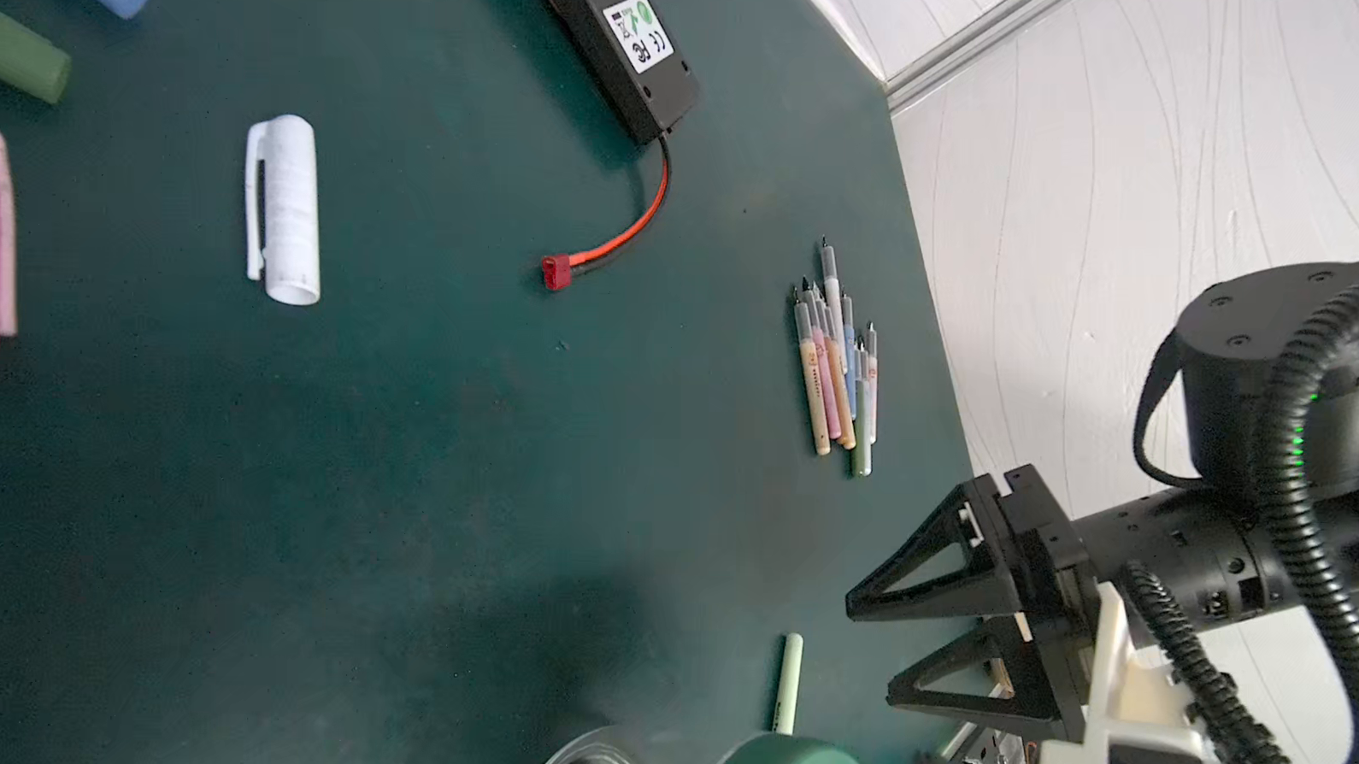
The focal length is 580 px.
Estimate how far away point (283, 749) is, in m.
0.16
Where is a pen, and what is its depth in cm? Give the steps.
Pixel: (800, 310)
Edges: (800, 295), (823, 455)
Size in pixels = √((823 - 800)² + (455 - 295)²) = 162 px
True size ≈ 11.7 cm
Depth = focal length × true size / size in pixels = 580 × 11.7 / 162 = 41.9 cm
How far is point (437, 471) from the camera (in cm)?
21.0
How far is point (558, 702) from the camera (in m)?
0.23
